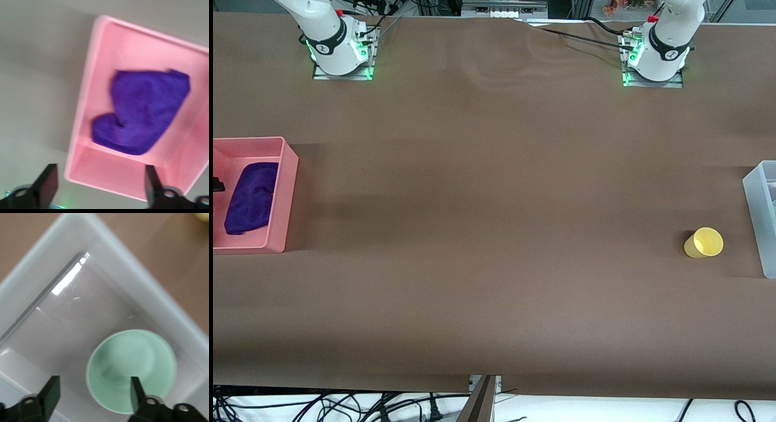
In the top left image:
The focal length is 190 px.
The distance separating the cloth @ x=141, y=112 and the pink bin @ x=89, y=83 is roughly 5.1in.
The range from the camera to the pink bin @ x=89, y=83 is 11.7in.
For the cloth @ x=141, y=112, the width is 5.5in.
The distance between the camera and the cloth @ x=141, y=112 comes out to 14.7in.
